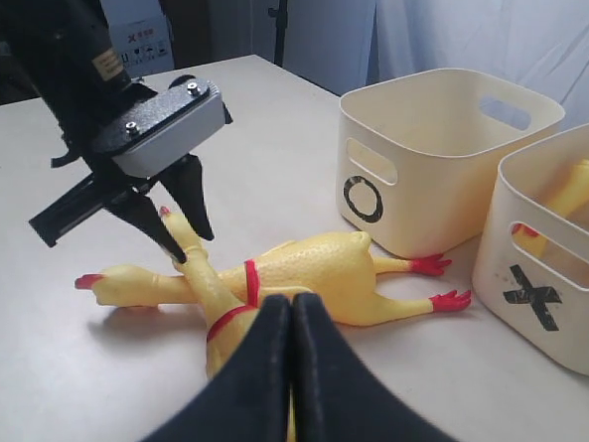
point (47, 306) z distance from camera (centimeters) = 48.3
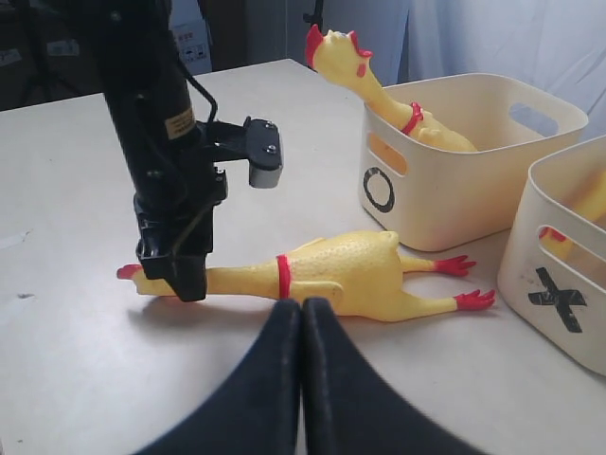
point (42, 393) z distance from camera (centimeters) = 39.3
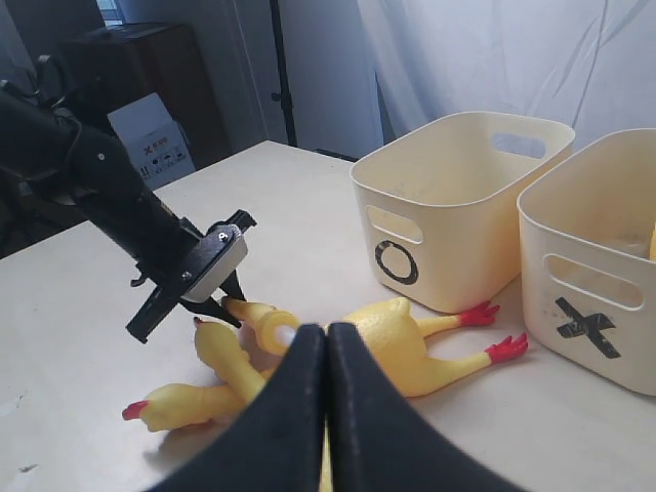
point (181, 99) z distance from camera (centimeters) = 201.6
